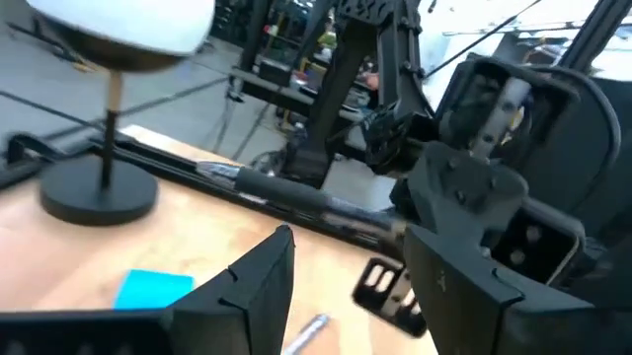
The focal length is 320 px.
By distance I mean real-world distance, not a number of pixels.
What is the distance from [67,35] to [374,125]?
34.3cm

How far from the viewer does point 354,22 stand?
0.442m

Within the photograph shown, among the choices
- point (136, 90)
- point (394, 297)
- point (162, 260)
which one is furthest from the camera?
point (136, 90)

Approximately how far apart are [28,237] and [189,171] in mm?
277

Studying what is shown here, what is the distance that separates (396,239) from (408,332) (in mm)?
104

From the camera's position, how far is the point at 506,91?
6.93 inches

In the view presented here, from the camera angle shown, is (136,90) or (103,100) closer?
(103,100)

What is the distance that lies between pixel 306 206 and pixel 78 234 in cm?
39.1

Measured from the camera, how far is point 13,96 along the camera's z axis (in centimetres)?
238.8

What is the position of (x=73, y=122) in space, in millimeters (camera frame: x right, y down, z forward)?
(-1840, -436, 2373)

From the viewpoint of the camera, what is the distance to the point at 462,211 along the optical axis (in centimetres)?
17.4

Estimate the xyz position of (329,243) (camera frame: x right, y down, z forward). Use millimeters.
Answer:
(21, 121, 618)

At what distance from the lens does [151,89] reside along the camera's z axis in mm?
3624

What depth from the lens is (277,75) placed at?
107.5 cm

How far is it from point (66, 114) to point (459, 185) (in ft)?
10.103

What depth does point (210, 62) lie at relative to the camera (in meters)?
5.366

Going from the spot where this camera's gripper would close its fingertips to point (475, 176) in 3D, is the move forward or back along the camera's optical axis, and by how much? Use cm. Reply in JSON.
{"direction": "forward", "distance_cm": 6.9}

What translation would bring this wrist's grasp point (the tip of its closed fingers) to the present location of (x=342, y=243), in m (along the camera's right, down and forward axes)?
(0.036, 0.105, 0.525)

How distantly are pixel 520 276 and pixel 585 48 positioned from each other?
0.600m

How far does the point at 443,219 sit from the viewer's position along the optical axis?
165 millimetres

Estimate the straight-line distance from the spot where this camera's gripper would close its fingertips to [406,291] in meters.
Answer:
0.142

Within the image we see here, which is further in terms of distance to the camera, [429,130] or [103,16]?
[103,16]

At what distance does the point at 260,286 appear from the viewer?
66mm

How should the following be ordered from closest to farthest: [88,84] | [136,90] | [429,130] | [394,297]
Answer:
[394,297] < [429,130] < [88,84] < [136,90]

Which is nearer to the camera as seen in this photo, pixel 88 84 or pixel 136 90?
pixel 88 84

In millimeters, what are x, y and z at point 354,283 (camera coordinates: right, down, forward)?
(59, 173, 538)

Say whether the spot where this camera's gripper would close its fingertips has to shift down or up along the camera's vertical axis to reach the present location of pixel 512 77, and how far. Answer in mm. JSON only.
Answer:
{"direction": "up", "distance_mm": 75}
